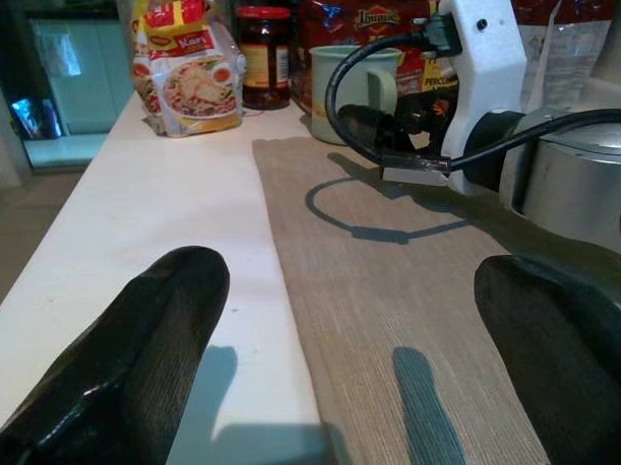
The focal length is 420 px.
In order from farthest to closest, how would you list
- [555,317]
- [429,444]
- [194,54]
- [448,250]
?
1. [194,54]
2. [448,250]
3. [429,444]
4. [555,317]

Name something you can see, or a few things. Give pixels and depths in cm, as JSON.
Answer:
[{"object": "dark jar", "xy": [263, 58], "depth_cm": 46.4}]

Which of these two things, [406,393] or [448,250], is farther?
[448,250]

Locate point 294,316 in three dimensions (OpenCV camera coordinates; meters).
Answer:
(-0.008, 0.039, 0.193)

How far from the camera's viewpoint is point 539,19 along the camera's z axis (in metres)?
0.433

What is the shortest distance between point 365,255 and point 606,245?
11.6cm

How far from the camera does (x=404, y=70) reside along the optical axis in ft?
1.474

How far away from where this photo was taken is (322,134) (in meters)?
0.389

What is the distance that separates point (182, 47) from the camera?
0.394 metres

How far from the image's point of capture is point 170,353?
71 mm

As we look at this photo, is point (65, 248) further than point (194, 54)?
No

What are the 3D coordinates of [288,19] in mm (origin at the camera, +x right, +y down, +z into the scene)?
(-25, -237, 456)

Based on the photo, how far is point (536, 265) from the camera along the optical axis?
8.8cm

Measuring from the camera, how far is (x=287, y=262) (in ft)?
0.755

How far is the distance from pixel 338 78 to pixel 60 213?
0.207 metres

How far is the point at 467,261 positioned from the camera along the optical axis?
229 millimetres

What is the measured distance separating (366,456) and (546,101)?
1.610 feet

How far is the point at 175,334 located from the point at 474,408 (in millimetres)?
125
